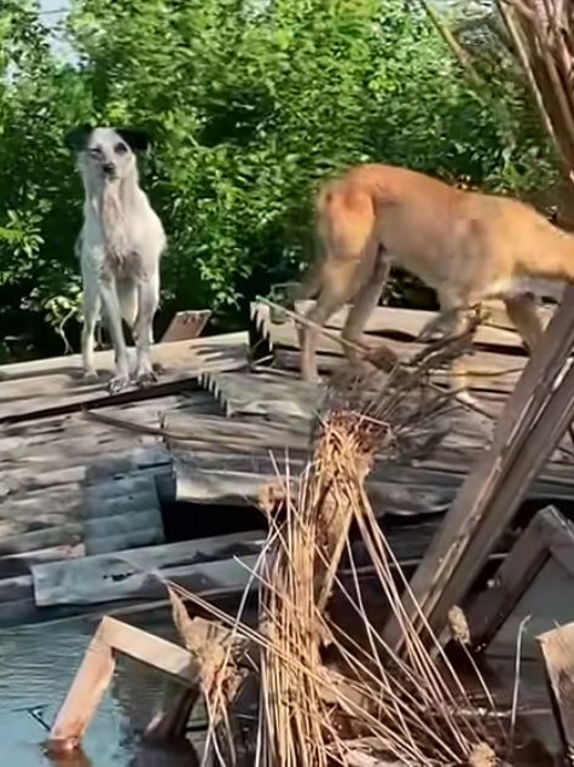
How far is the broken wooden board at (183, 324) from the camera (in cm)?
1432.8
